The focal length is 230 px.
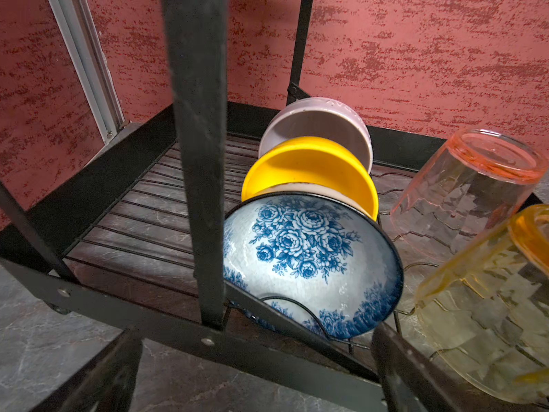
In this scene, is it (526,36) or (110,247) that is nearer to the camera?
(110,247)

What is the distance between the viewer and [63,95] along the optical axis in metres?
0.313

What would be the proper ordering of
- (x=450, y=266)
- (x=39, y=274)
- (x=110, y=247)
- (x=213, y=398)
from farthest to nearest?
1. (x=110, y=247)
2. (x=450, y=266)
3. (x=213, y=398)
4. (x=39, y=274)

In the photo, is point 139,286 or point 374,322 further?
point 139,286

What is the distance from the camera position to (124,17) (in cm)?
32.8

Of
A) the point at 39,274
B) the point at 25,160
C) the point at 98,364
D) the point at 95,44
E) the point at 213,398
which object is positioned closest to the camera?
the point at 98,364

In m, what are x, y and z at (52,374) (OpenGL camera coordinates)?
(-0.153, -0.109, -0.149)

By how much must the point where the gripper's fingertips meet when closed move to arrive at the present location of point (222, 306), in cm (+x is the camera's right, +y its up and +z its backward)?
(-1.6, 0.7, -1.3)

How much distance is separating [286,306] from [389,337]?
0.114 metres

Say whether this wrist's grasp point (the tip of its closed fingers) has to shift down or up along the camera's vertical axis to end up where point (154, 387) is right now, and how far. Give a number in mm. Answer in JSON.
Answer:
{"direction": "down", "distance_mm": 66}

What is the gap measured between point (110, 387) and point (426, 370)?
0.099m

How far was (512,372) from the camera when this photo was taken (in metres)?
0.155

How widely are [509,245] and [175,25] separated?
0.187 metres

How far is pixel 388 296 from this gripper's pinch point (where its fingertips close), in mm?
96

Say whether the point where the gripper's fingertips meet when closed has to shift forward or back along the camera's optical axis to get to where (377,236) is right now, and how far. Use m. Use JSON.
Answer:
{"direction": "forward", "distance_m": 0.046}

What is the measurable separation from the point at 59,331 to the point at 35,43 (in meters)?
0.328

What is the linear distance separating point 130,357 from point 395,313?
0.703 feet

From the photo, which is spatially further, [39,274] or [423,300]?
[423,300]

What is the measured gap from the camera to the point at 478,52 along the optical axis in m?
0.368

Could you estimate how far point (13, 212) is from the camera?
9.5cm

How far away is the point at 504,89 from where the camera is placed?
405 mm

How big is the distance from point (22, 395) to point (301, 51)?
337mm

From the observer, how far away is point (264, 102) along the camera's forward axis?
412 millimetres

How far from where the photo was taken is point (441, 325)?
0.183 metres

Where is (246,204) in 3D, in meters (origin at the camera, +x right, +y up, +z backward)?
(-0.018, 0.001, -0.146)

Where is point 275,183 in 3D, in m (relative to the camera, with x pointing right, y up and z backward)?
(0.000, 0.018, -0.194)

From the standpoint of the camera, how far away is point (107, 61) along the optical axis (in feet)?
1.186
